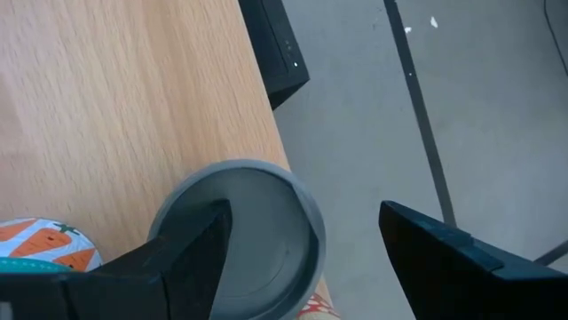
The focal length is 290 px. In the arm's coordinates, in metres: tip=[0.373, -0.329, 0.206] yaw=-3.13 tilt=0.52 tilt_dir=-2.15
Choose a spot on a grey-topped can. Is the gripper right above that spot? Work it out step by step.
Grey-topped can: at (244, 235)
Going straight down, the gripper lands at: (305, 209)
Gap right in the image ≈ -0.022 m
Gap up in the image ≈ -0.010 m
Image right, in the arm's axes = (cos(yaw), sin(yaw)) = (cos(-3.13), sin(-3.13)) = (-1.000, -0.012)
Image up, in the arm's axes = (-sin(yaw), cos(yaw)) = (0.012, -1.000)
Move = gap right × image right + gap up × image up = -0.022 × (-1.000, -0.012) + (-0.010) × (0.012, -1.000) = (0.022, 0.010) m
Target = tip + move = (0.373, -0.329) + (0.022, 0.010) = (0.395, -0.319) m
Distance to move = √(0.022² + 0.010²) = 0.024 m
Lined up (within 0.02 m)? 0.024 ≥ 0.02, so no
